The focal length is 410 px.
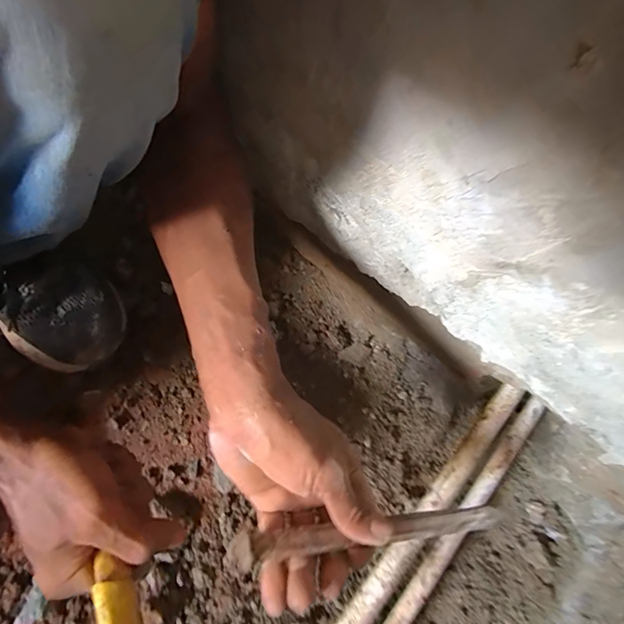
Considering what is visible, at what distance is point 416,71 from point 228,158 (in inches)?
6.16

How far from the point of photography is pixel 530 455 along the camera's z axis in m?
0.451

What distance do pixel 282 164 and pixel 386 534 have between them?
0.322m

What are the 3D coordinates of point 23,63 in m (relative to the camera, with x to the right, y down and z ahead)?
(-0.095, -0.082, 0.135)

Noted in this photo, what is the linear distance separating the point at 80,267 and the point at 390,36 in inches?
15.89

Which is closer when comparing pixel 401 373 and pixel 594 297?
pixel 594 297

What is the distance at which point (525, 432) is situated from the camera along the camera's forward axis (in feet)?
1.416

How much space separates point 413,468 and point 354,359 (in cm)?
14.0

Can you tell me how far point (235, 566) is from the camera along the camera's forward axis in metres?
0.388

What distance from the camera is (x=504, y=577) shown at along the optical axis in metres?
0.401

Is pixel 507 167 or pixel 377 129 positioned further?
pixel 377 129

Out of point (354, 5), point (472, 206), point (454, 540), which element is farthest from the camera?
point (454, 540)

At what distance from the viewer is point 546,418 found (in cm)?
45.7

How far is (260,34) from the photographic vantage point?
0.951 feet

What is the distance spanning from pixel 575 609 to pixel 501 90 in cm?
43.6

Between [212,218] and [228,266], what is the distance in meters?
0.042

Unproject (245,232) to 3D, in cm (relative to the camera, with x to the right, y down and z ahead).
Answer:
(-5.2, -6.1, 31.8)

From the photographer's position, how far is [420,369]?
1.590 ft

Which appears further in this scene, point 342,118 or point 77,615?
point 77,615

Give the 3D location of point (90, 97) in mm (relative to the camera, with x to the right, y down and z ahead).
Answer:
(-83, -81, 154)

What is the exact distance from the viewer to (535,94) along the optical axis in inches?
7.67

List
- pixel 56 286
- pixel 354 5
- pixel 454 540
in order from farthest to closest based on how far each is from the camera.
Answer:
pixel 56 286 → pixel 454 540 → pixel 354 5

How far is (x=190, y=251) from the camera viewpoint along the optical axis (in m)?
0.305
